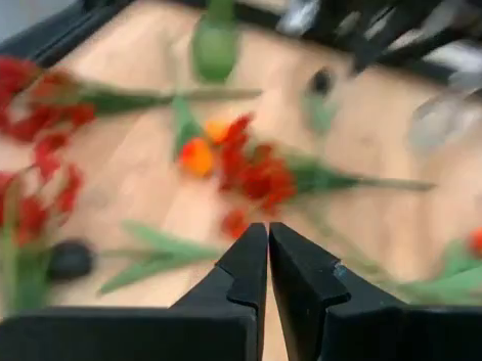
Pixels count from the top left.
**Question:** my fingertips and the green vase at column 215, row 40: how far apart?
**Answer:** Approximately 16.3 in.

